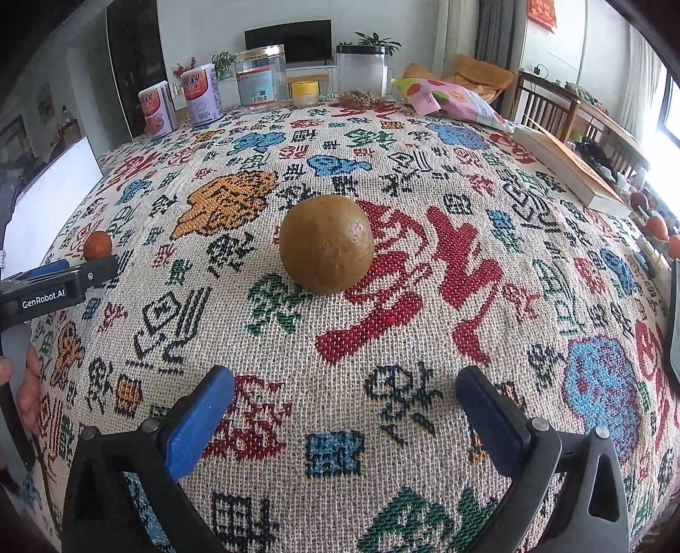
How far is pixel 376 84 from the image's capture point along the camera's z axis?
0.320 metres

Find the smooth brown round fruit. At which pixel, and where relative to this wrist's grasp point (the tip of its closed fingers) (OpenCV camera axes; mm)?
(327, 244), offset (-8, -57, -18)

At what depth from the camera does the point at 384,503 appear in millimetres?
78

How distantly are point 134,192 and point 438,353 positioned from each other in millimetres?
357

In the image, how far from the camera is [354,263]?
0.385 feet

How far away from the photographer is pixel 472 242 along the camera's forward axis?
162mm

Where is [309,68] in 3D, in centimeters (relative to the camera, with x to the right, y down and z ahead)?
(-32.9, -214.9, 181.0)

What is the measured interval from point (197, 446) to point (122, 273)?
0.534 ft

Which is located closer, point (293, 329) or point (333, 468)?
point (333, 468)

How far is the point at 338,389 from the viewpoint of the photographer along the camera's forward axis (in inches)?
4.23

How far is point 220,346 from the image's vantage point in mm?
119

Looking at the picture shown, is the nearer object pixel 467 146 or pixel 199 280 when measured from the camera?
pixel 199 280

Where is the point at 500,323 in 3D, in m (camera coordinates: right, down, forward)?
(0.086, 0.017, 0.125)

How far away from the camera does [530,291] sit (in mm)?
137

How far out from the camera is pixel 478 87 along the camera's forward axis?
1.113 meters

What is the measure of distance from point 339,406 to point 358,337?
3.5 centimetres

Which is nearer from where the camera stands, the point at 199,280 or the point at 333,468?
the point at 333,468

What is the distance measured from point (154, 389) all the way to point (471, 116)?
1.655 ft
